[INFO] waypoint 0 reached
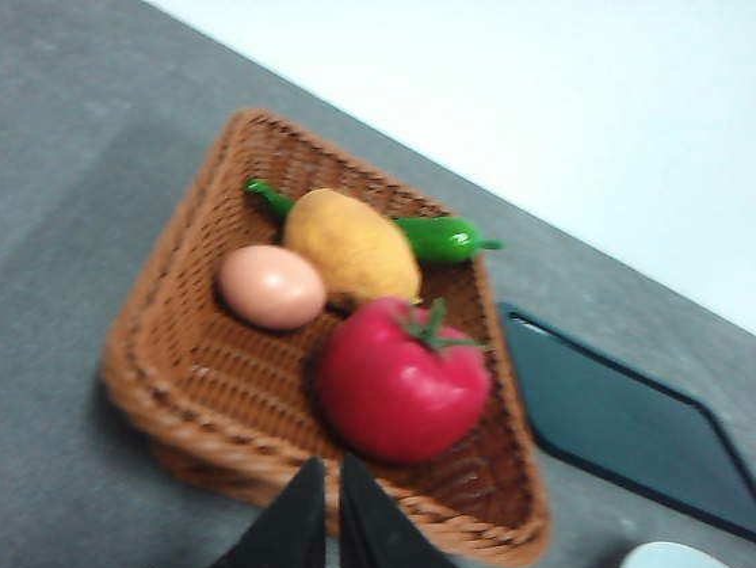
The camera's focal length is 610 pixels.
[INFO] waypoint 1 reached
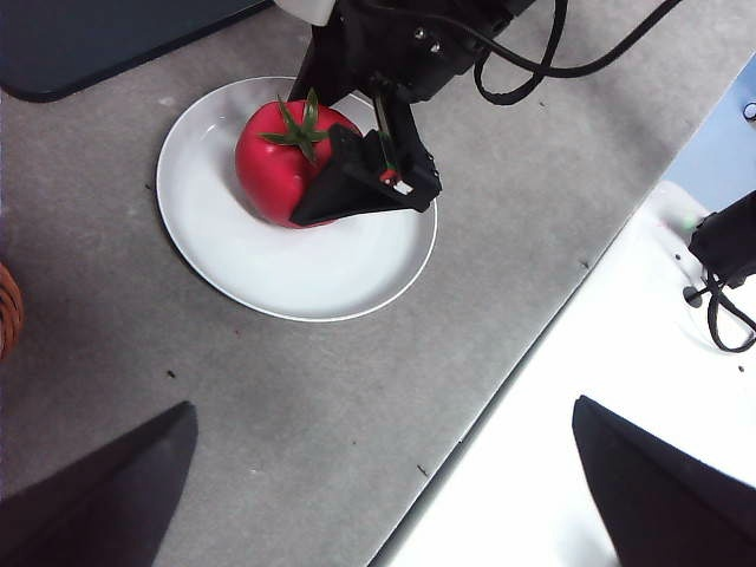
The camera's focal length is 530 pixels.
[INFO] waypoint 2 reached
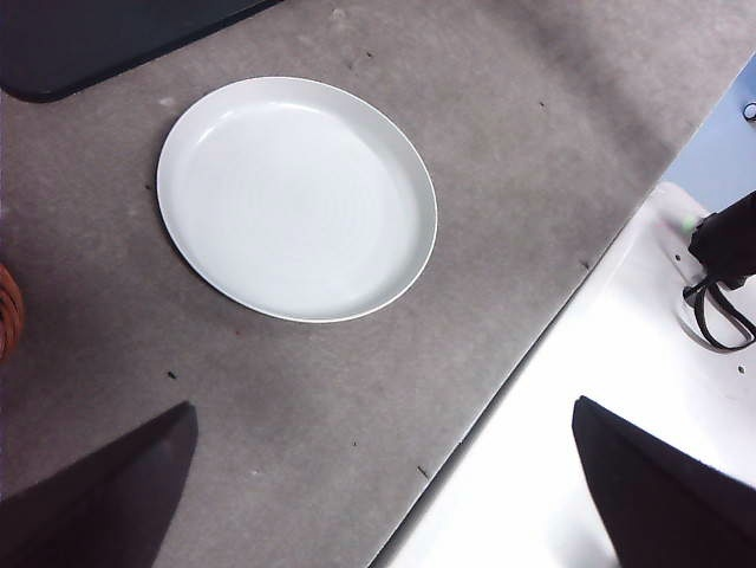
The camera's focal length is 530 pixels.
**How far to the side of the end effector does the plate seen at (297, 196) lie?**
6.3 centimeters to the left

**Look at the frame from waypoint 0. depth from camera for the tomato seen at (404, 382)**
26.6 centimeters

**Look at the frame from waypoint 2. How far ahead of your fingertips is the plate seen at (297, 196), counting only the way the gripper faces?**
26.4 centimeters

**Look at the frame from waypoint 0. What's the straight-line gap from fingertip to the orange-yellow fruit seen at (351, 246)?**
24.1 centimeters

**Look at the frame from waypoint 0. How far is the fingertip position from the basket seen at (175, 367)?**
17.6 centimeters

